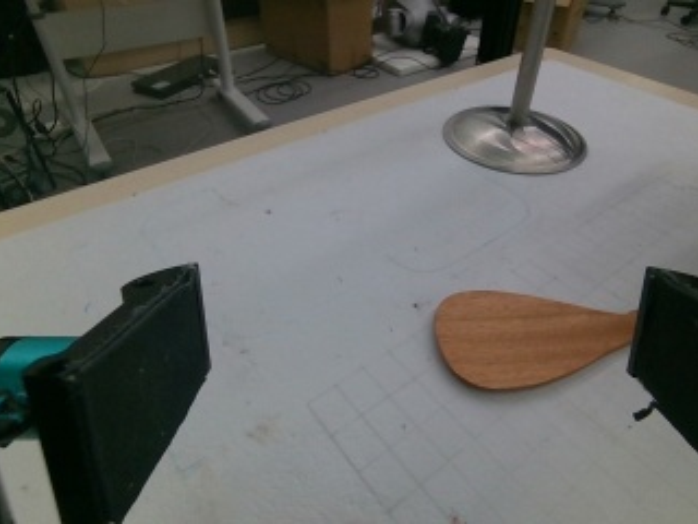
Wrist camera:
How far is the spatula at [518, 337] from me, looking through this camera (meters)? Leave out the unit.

0.292

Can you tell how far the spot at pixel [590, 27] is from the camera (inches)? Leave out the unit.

121.4

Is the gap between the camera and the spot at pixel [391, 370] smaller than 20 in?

Yes

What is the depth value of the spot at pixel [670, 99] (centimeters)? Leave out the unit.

57.9

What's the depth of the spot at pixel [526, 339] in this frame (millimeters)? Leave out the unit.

291

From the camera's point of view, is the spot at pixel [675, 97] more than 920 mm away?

No

